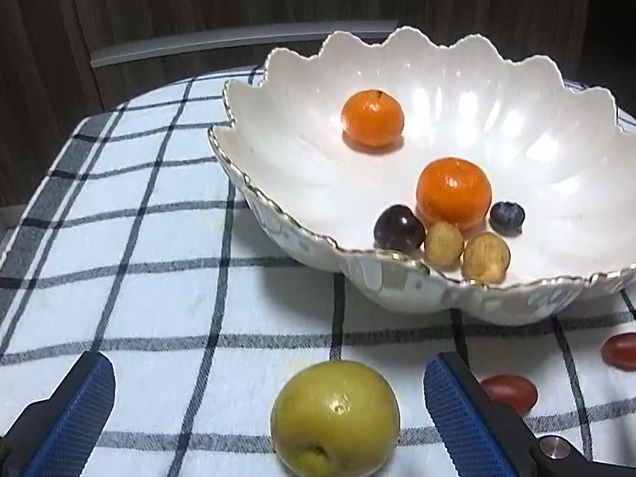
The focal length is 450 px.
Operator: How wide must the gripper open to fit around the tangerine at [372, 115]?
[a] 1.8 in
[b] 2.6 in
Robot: [a] 1.8 in
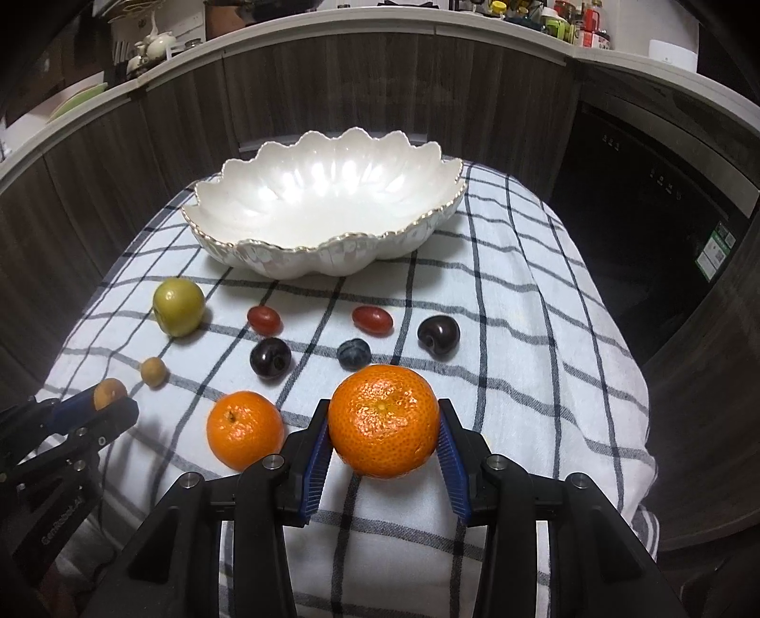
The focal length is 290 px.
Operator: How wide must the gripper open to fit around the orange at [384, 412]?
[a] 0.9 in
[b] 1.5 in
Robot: [b] 1.5 in
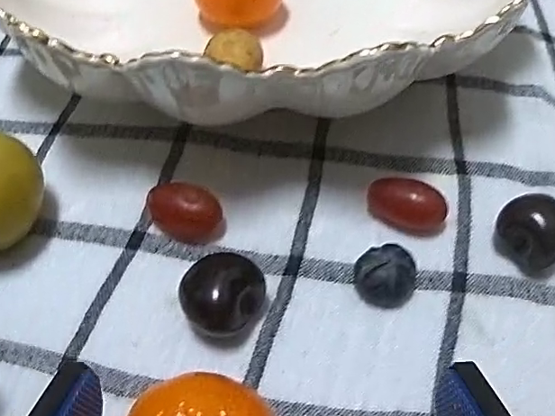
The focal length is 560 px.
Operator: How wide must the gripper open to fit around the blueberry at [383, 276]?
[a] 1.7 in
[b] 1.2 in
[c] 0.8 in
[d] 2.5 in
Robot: [c] 0.8 in
